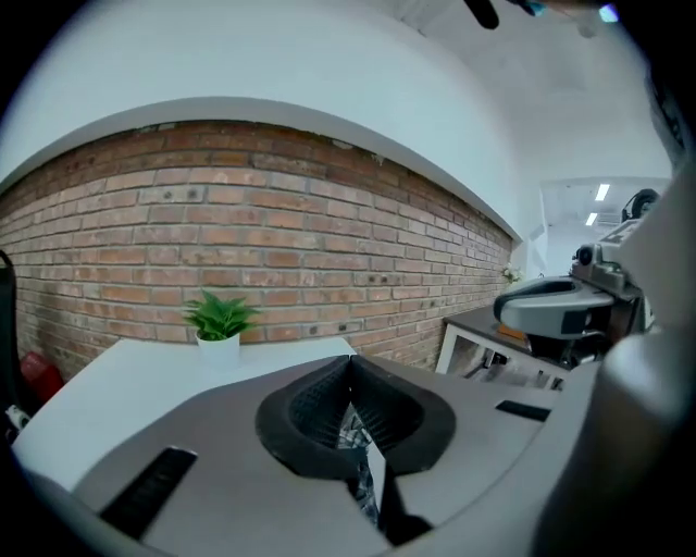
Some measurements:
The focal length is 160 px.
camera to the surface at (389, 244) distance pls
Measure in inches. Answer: ~26.1 inches
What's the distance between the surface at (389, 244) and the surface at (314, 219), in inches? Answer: ~12.7 inches
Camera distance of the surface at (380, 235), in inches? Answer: ~25.0 inches
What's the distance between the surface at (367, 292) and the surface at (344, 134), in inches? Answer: ~22.5 inches
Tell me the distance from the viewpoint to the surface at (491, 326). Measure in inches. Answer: ~28.7 inches
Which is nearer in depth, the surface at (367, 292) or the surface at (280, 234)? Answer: The surface at (280, 234)
